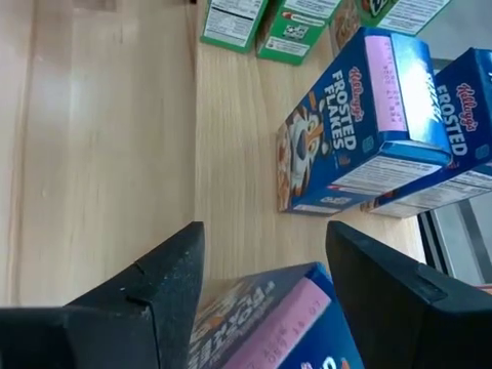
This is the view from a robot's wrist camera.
fingertip offset to the blue cereal box at x=361, y=137 (inches; positive means left and down and forward): (-1.9, -0.7, 2.6)
wrist-cam vertical offset from the gripper axis to the pink strip at x=277, y=336 (inches; use signs: + is down): 1.1
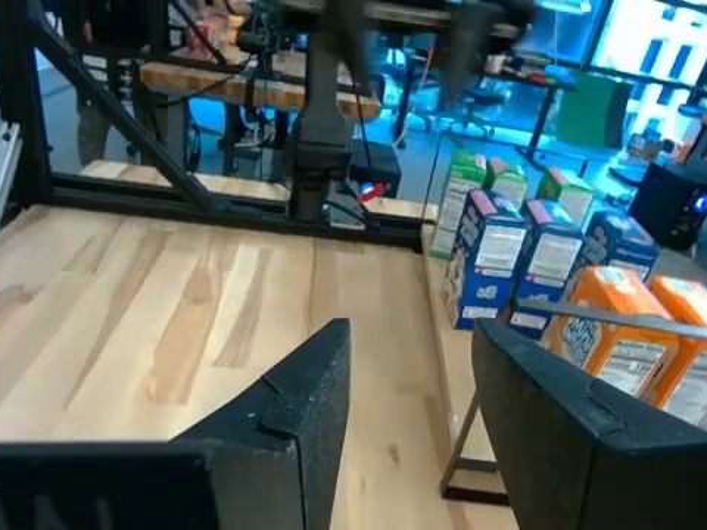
fingertip offset to the orange box at x=620, y=352 (inches; use signs: + is left and down and forward): (-6.1, 4.6, 7.4)
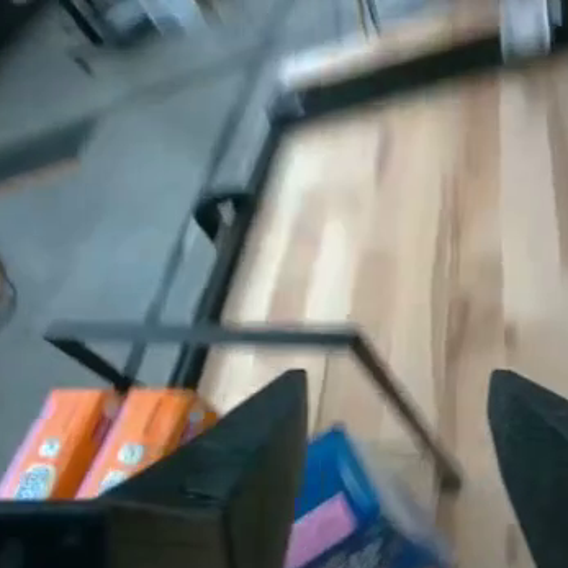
fingertip offset to the orange box at x=167, y=416 (inches; count left and down and forward as positive): (3.7, 3.1, 4.5)
